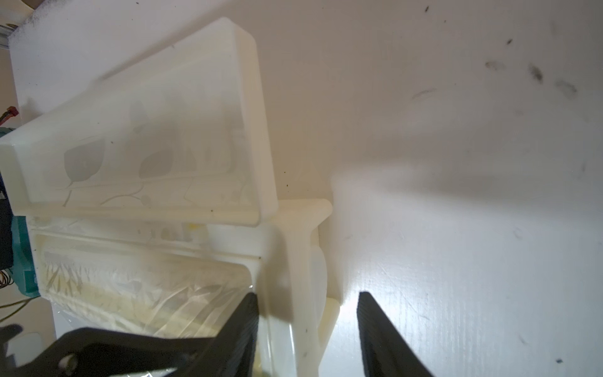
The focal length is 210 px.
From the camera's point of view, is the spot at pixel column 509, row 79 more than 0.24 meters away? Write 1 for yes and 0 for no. 0
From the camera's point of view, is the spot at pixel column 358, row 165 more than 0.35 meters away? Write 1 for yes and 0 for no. 0
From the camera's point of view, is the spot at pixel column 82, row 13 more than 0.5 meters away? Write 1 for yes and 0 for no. 0
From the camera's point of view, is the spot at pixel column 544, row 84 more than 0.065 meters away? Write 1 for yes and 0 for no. 1
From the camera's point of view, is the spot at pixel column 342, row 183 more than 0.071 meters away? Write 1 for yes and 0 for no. 1
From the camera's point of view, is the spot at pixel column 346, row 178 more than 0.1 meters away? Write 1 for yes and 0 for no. 1
